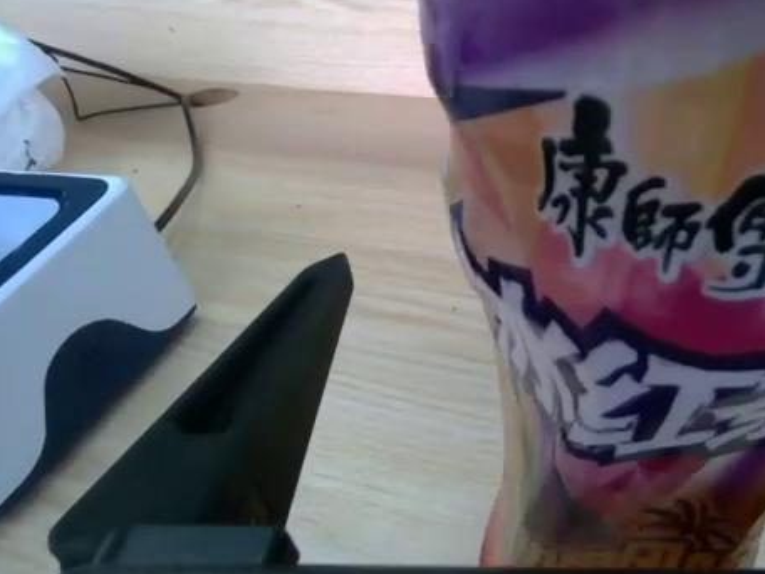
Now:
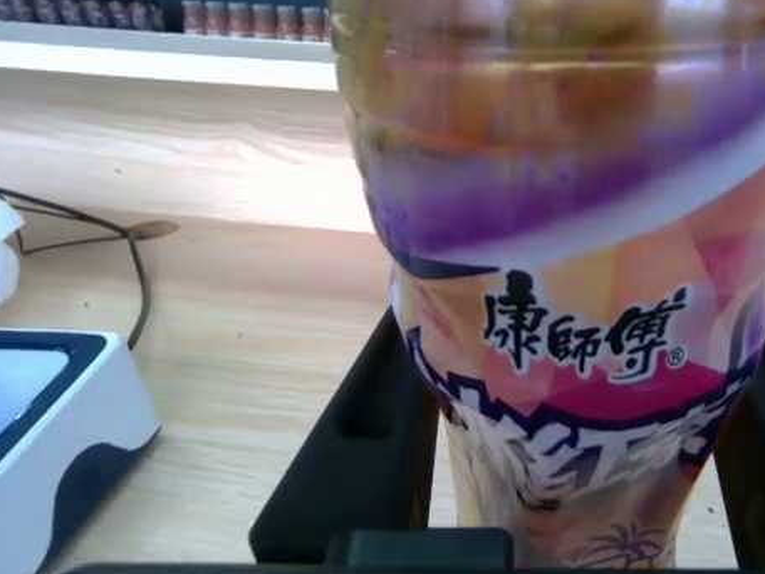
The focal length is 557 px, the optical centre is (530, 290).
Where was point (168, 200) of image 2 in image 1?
[226, 64]
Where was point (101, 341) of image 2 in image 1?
[101, 186]
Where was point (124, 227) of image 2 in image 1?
[179, 92]
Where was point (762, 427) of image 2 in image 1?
on the gripper
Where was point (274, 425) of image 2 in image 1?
hidden
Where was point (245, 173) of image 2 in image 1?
[306, 26]
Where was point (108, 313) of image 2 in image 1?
[156, 179]
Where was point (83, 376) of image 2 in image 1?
[73, 227]
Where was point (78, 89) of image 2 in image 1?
out of view
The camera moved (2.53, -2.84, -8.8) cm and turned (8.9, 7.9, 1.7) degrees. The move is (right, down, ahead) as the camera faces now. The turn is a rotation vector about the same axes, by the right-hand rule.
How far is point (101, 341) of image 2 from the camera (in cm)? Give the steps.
Match in image 1: (101, 186)
Lens distortion: small
With the camera's turn undone = (101, 186) rotated by (-8.9, -7.9, -1.7) degrees = (-30, 282)
Shift in x = -30 − 101 = -131 px
Pixels from centre = -30 − 530 = -560 px
Depth = (focal length × move right − pixels from centre × move ahead) ÷ shift = (557 × 2.53 − (-560) × (-8.8)) ÷ (-131) = (1409.21 − 4928) ÷ (-131) = -3518.79 ÷ (-131) = 26.9 cm
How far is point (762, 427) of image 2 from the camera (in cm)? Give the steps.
Match in image 1: it moves with the camera, so can't triangulate
Estimated depth ≈ 8.4 cm
